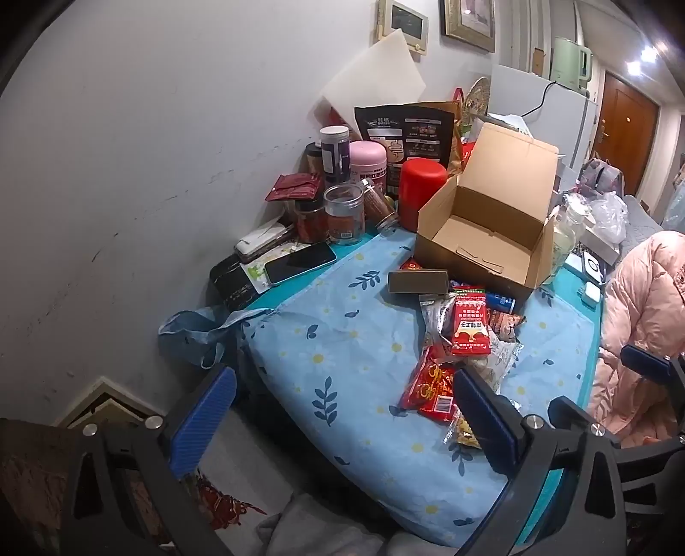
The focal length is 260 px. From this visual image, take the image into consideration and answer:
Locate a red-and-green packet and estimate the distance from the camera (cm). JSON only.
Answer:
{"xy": [469, 325], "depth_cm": 35.9}

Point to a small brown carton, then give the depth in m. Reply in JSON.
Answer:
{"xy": [418, 282], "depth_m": 0.414}

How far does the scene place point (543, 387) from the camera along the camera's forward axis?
0.316 m

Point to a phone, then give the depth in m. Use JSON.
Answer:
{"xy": [300, 261], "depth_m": 0.530}

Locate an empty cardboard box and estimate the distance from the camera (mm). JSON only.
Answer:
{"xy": [450, 265], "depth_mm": 430}

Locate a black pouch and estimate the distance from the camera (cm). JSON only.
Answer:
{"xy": [407, 133], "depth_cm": 53.4}

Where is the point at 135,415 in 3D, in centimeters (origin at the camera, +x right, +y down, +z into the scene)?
(-60.6, 36.8, 52.4)

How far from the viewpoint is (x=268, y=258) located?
0.552 m

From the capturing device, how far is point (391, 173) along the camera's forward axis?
2.004 ft

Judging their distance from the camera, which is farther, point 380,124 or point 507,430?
point 380,124

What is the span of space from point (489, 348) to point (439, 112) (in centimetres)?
50.0

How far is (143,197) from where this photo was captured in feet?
1.211

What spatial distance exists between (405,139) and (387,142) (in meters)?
0.046

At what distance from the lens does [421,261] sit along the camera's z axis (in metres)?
0.477

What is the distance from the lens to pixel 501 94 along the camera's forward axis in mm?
756

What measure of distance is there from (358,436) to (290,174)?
534mm

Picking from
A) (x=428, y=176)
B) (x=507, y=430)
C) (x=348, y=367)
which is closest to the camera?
(x=507, y=430)

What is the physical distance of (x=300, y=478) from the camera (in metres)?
0.503

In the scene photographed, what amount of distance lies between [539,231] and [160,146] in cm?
80.0

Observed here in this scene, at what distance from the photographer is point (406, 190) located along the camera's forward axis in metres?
0.514

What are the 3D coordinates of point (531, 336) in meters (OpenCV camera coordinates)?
(0.342, 0.086, 0.380)

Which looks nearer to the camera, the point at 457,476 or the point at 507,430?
the point at 507,430
